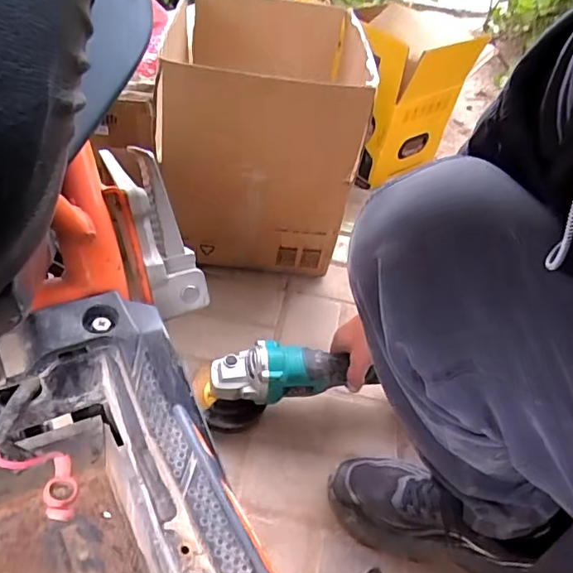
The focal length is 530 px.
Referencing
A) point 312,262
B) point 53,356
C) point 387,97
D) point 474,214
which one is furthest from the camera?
point 387,97

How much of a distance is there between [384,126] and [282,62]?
10.19 inches

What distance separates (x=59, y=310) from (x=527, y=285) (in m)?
0.28

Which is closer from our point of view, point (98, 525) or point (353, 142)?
point (98, 525)

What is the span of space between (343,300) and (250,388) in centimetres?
31.5

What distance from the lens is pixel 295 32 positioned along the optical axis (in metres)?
1.09

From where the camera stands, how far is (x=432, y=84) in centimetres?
112.4

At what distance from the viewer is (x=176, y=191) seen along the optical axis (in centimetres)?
83.4

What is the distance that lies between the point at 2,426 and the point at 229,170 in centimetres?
58.4

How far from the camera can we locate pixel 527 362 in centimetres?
35.1

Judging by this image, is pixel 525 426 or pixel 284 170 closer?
pixel 525 426

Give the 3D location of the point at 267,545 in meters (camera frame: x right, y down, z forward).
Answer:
(-0.023, 0.290, 0.591)

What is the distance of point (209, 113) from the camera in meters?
0.72

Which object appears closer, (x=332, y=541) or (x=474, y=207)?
(x=474, y=207)

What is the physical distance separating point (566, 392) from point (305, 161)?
52.6 centimetres

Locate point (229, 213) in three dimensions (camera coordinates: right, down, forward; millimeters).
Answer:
(-93, -119, 848)

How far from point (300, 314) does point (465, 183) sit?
560 mm

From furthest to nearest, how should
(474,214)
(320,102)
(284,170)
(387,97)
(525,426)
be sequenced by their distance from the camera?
(387,97), (284,170), (320,102), (525,426), (474,214)

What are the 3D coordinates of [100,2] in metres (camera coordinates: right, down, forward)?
(-0.062, -0.094, 0.171)

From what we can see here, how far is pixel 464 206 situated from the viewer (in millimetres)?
338

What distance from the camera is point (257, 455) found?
67.7 centimetres

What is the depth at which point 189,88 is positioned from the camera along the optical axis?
0.69 meters

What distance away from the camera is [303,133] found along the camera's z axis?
2.466 feet
